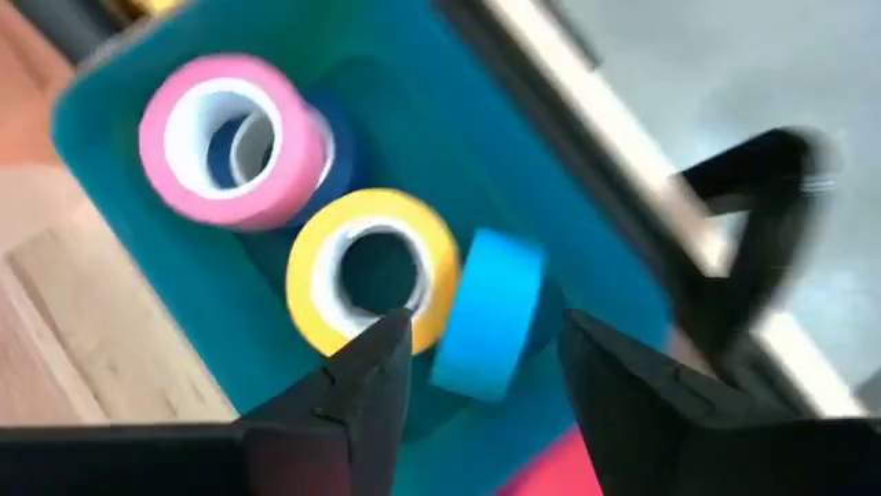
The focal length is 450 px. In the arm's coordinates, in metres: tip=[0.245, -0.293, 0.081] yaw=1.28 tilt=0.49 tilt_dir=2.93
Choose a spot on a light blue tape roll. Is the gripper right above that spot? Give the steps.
Light blue tape roll: pixel (485, 331)
Where the gripper would land: (484, 320)
Gap right in the image ≈ 0.000 m
Gap up in the image ≈ -0.003 m
Image right, in the arm's axes = (cos(yaw), sin(yaw)) = (cos(1.28), sin(1.28)) = (0.287, 0.958)
Image up, in the arm's axes = (-sin(yaw), cos(yaw)) = (-0.958, 0.287)
Move = gap right × image right + gap up × image up = 0.000 × (0.287, 0.958) + (-0.003) × (-0.958, 0.287) = (0.003, -0.001) m
Target = tip + move = (0.245, -0.293) + (0.003, -0.001) = (0.248, -0.294) m
Length of the move = √(0.003² + (-0.001)²) = 0.003 m
Lined up (within 0.02 m)? 0.003 < 0.02, so yes
